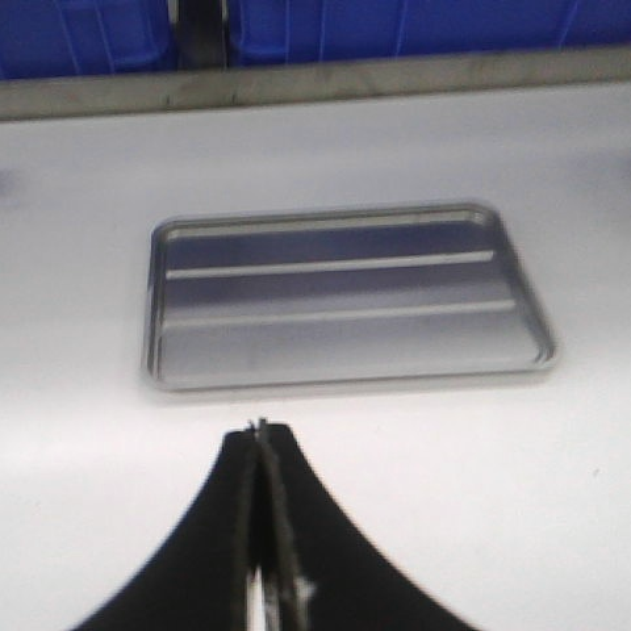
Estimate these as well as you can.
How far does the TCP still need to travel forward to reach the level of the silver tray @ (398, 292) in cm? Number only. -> 28.6
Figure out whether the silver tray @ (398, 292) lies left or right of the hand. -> right
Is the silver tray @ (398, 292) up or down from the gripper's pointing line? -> down
